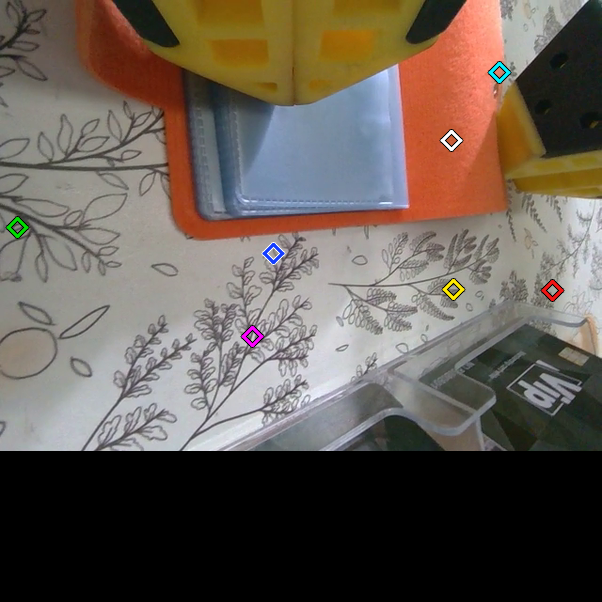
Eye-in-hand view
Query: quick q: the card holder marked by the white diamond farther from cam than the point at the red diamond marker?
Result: No
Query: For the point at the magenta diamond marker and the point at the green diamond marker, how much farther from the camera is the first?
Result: 1.1in
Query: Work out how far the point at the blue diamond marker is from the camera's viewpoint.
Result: 3.8in
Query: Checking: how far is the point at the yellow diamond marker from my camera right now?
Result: 5.9in
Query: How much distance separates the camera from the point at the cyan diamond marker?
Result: 6.2in
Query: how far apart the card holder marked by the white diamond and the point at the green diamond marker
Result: 5.2in
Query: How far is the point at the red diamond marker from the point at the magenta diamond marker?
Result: 8.1in
